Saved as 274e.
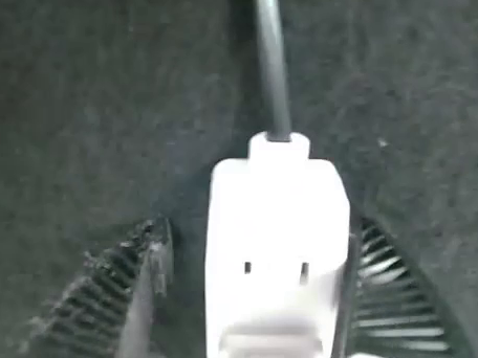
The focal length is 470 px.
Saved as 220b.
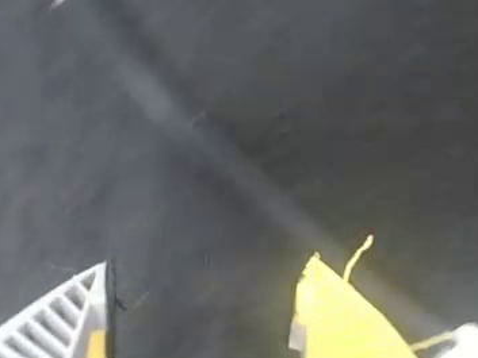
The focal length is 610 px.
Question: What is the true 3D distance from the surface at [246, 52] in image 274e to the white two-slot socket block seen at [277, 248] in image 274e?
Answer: ~4.0 centimetres

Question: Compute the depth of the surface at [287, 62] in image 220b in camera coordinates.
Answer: ~14.6 centimetres

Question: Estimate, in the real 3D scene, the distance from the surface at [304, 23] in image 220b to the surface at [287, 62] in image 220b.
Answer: ~0.9 centimetres

